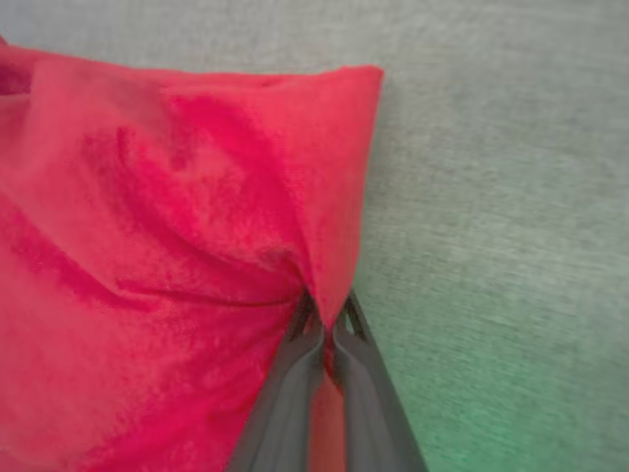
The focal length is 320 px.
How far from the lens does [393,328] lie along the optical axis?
4.30 inches

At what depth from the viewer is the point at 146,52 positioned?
15.2cm

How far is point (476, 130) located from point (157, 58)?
0.143 meters

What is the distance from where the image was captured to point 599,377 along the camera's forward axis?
0.309 ft

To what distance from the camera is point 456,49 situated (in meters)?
0.120

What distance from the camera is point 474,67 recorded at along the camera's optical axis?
118 millimetres

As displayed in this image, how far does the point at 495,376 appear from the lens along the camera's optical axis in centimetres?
10.0

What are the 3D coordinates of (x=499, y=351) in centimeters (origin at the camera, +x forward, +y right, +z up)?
(10.1, 6.0, -3.7)

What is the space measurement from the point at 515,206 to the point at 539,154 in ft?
0.068

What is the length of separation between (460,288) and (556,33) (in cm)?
10.0

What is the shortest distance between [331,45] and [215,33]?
5.6cm

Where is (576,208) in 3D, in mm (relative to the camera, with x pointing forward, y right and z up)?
(103, 87, 9)

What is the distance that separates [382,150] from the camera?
0.119m

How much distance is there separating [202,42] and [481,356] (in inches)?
6.71

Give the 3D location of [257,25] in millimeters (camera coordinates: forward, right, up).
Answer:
(141, -25, 93)

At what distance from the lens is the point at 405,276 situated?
0.362 feet

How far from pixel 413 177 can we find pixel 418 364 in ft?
0.212

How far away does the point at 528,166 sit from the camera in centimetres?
10.8
